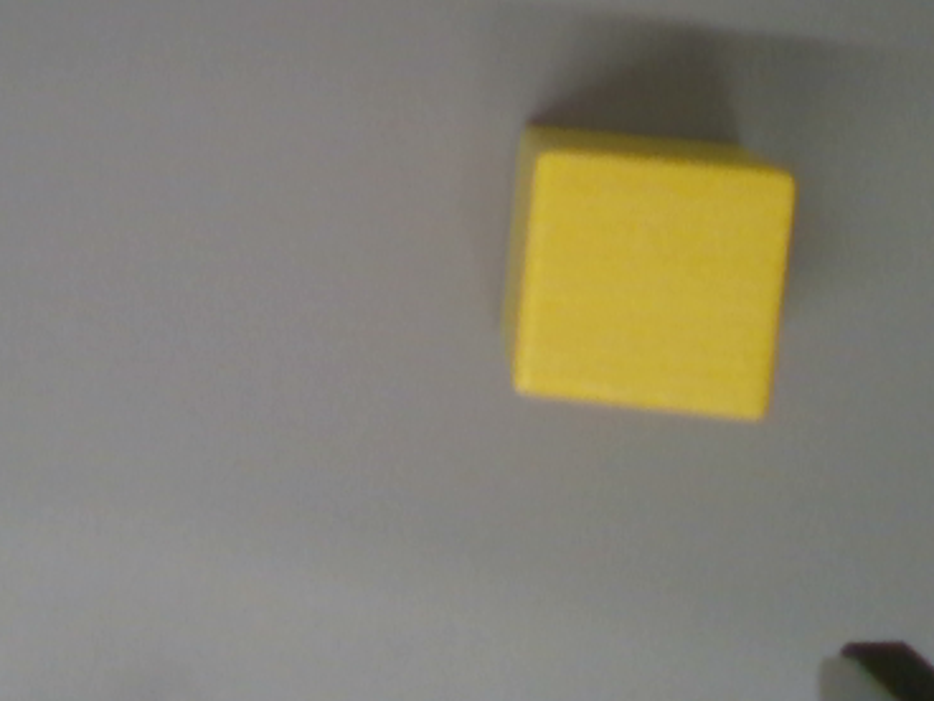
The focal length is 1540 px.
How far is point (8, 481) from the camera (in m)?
0.321
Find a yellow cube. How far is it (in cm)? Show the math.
Location: (648, 242)
Endpoints: (511, 258), (783, 287)
Apparent size = sqrt((783 - 511)^2 + (287 - 258)^2) = 274 px
Real size ≈ 4.7 cm
Distance = focal length * real size / apparent size = 1540 * 4.7 / 274 = 26.4 cm
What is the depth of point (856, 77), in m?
0.303
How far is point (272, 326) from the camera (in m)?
0.314
